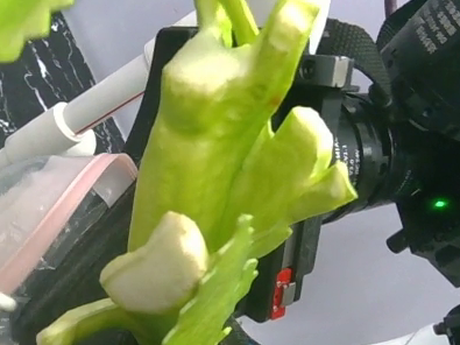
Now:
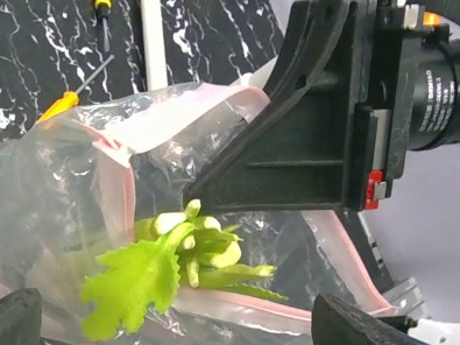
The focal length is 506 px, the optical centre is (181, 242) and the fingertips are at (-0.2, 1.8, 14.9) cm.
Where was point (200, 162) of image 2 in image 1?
[37, 270]
